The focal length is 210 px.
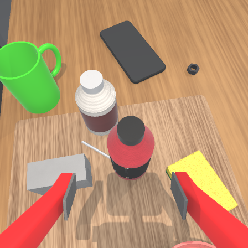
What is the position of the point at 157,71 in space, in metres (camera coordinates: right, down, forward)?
(0.066, -0.104, 0.421)

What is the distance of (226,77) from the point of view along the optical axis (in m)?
0.420

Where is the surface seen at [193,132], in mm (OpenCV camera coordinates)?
(119, 15, 371)

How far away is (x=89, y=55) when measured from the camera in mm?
452

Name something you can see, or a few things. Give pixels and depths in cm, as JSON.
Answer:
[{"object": "phone", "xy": [132, 52], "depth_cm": 44.3}, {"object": "sponge", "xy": [204, 178], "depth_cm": 31.4}, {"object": "block", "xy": [53, 168], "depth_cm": 29.2}, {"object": "bottle", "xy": [130, 148], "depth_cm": 23.7}, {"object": "mug", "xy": [33, 82], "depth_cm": 32.2}, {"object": "nut", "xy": [194, 67], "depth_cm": 42.7}]

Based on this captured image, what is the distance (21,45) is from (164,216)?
0.345 meters

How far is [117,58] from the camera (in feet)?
1.432

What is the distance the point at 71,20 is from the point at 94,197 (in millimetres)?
407

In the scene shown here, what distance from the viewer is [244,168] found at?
13.60 inches

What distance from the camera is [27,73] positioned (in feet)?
0.994

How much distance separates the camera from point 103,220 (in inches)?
12.39

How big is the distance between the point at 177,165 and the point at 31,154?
0.793 feet

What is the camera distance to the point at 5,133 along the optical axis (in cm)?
37.9

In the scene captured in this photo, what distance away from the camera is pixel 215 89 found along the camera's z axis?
0.409m
